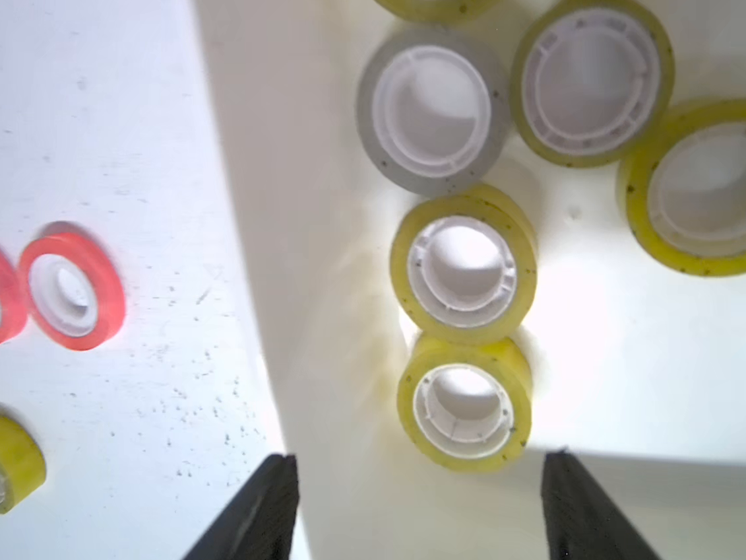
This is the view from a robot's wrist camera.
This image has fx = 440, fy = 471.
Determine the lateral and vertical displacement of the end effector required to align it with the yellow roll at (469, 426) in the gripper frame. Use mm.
20 millimeters to the right; 52 millimeters down.
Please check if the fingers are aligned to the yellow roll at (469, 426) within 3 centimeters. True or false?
False.
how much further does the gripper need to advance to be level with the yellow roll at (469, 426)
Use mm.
Approx. 56 millimeters.
